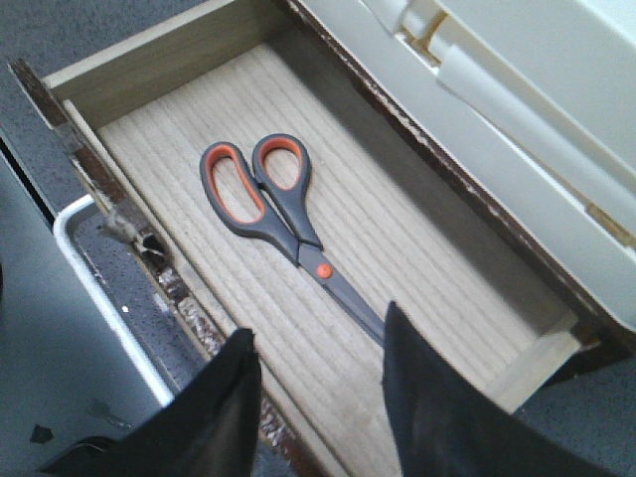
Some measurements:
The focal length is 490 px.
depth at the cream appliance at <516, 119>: 225 mm.
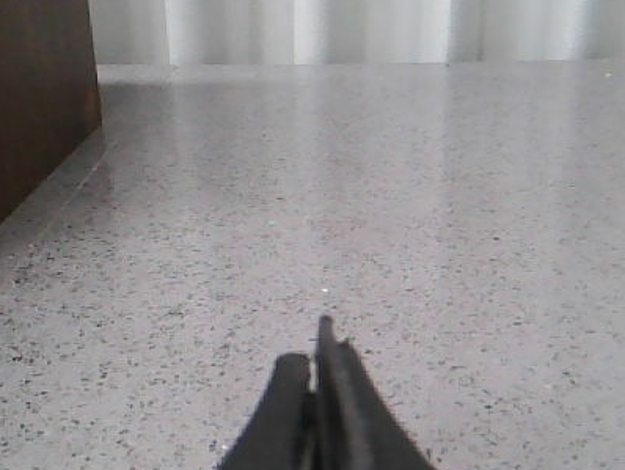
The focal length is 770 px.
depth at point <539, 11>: 760 mm.
